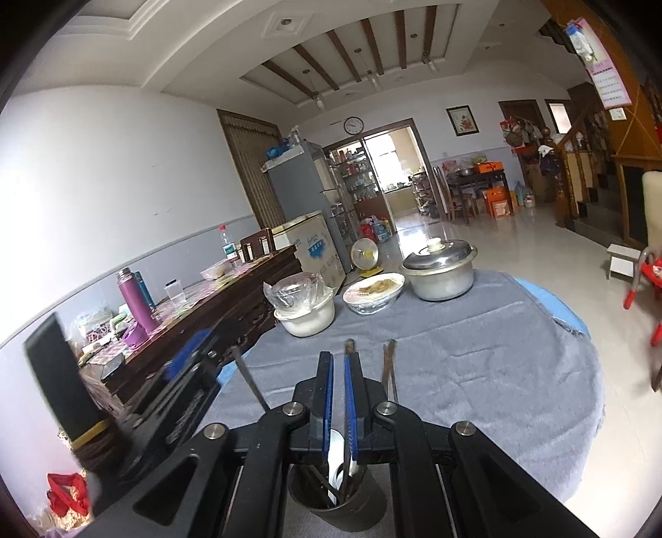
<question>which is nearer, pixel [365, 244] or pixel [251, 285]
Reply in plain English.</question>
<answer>Looks like pixel [251, 285].</answer>
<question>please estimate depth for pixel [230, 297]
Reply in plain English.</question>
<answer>About 76 centimetres.</answer>
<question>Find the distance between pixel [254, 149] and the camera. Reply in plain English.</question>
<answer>Maybe 287 centimetres.</answer>
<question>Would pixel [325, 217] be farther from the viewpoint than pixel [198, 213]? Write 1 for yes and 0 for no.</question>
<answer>1</answer>
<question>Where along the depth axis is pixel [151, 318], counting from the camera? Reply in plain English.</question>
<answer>It's about 58 centimetres away.</answer>
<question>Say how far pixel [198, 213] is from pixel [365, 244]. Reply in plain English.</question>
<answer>~180 centimetres</answer>
